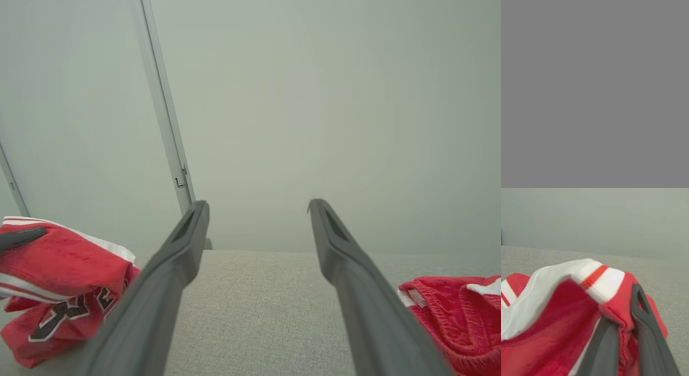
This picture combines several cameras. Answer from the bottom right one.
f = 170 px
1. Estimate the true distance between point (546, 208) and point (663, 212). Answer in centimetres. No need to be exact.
About 42 cm.
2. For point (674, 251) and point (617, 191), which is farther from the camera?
Point (674, 251).
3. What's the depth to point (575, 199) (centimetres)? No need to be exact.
About 55 cm.
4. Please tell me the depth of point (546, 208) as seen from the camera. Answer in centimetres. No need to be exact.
About 56 cm.
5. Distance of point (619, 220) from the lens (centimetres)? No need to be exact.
About 62 cm.
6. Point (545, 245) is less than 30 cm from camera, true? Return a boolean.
False
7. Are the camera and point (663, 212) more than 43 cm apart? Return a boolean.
True
